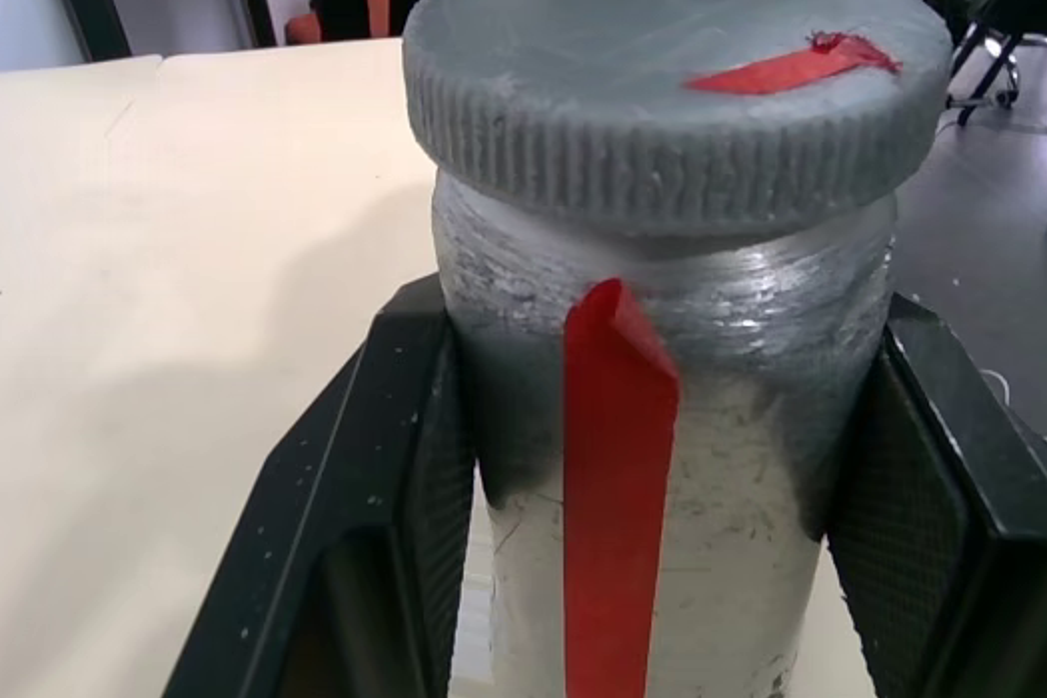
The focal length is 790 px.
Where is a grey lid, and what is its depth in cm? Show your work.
Pixel: (554, 59)
Edge pixels: (407, 80), (942, 99)
Apparent size = sqrt((942 - 407)^2 + (99 - 80)^2) = 535 px
Physical size ≈ 4.3 cm
Depth = focal length * physical size / apparent size = 790 * 4.3 / 535 = 6.3 cm
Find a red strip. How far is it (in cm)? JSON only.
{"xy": [620, 377], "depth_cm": 6.3}
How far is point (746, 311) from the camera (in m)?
0.062
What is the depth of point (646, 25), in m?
0.069
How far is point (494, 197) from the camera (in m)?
0.062
